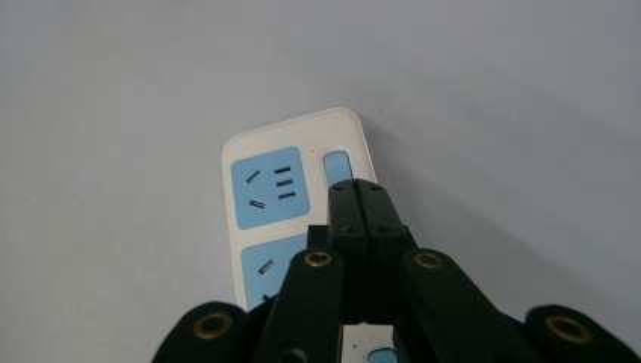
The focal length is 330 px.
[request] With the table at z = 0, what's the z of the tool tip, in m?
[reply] 0.058 metres
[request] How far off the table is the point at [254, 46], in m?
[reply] 0.000 metres
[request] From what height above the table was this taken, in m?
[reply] 0.168 metres
